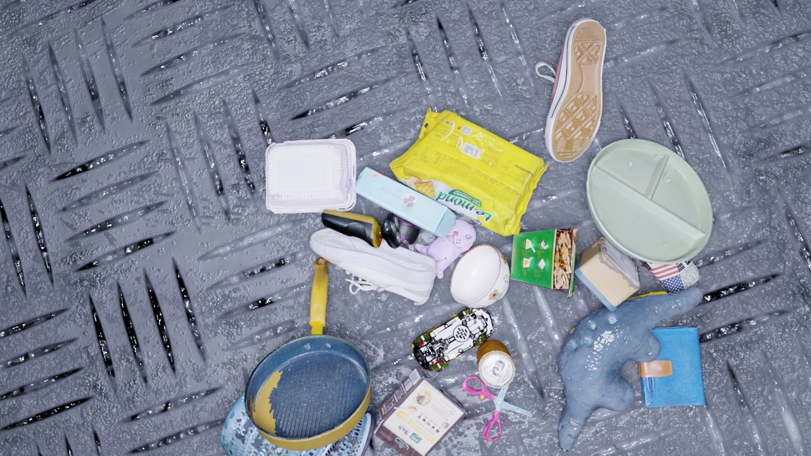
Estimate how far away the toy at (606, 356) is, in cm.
97.0
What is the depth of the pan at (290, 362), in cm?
96.1
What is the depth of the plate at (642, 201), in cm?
97.5
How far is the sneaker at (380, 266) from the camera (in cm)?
103.8
